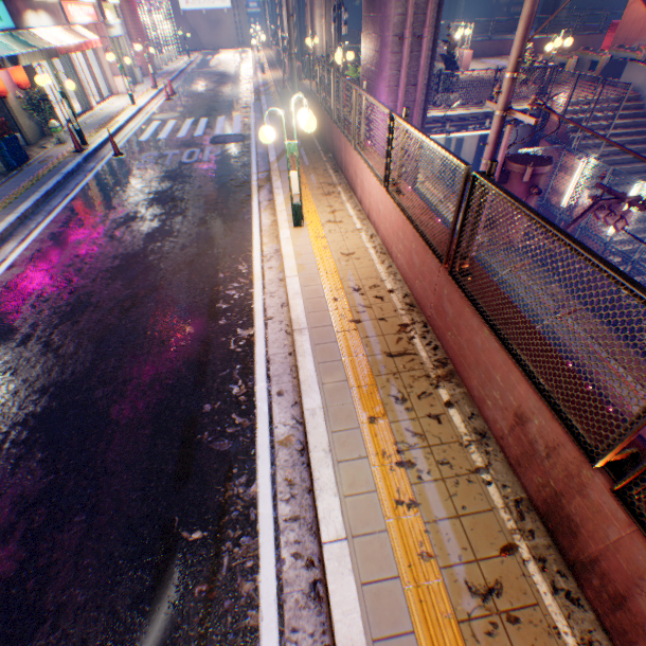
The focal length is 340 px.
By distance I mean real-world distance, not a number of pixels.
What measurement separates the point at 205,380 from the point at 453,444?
10.5 feet

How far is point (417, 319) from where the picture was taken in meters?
5.04

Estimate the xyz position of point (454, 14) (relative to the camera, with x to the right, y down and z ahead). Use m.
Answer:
(22.62, -52.89, 58.08)

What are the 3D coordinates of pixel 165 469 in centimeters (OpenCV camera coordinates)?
(-174, 162, 376)

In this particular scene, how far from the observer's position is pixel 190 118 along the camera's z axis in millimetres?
16395

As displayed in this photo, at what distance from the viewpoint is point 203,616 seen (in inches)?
111

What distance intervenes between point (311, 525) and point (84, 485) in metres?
2.51

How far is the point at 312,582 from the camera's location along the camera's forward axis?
295 centimetres

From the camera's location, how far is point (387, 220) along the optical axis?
6.17 m

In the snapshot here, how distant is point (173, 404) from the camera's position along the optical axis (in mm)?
4388

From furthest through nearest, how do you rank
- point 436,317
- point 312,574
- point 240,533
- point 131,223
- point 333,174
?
point 333,174, point 131,223, point 436,317, point 240,533, point 312,574

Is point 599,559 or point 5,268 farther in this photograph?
point 5,268

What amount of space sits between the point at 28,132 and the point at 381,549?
1770 cm

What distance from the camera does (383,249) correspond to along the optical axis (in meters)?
6.50

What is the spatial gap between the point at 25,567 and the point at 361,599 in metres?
3.08

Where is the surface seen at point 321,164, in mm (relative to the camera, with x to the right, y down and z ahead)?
(-40, -4786, 10247)

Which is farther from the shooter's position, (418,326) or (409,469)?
(418,326)

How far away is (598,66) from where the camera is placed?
1662 centimetres

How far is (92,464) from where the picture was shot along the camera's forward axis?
383 centimetres

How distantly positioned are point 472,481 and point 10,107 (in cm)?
1798

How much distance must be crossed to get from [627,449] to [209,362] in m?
4.52

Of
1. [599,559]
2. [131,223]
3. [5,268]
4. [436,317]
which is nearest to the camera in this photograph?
[599,559]

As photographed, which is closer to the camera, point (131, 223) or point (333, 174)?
point (131, 223)
